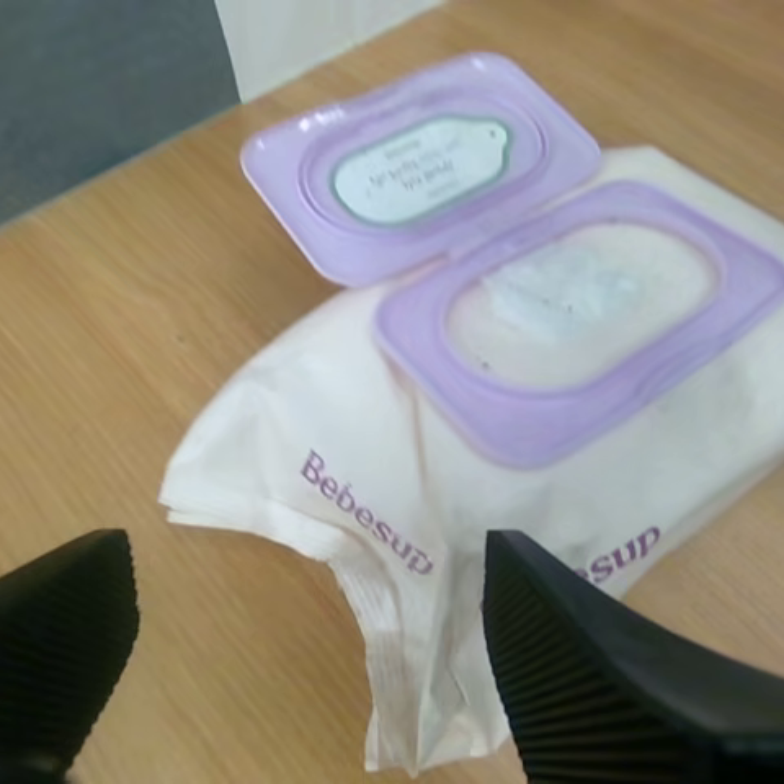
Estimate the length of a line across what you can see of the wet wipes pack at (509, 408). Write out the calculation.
True span ≈ 16.6 cm
Edges: (251, 140), (655, 560)
Span in pixels = √((655 - 251)² + (560 - 140)²) = 583 px
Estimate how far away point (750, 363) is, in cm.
16.4
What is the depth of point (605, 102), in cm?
32.9
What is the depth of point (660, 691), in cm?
6.2
